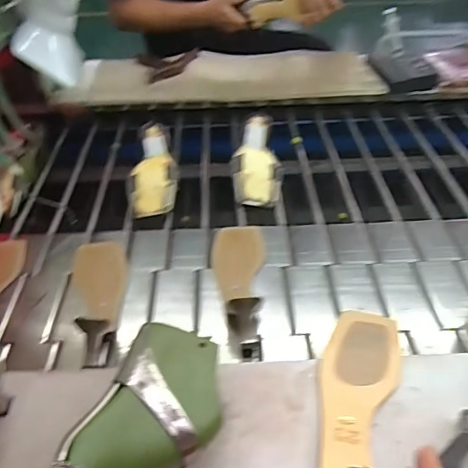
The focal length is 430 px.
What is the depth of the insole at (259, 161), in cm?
77.7
